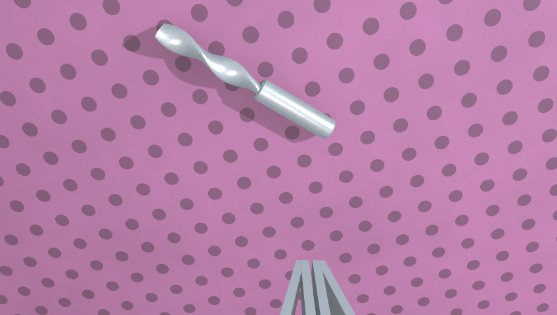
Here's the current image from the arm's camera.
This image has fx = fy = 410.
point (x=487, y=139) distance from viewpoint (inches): 7
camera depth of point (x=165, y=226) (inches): 8
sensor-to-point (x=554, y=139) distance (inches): 7
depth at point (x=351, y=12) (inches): 6
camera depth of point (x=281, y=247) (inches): 8
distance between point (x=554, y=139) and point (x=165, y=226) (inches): 7
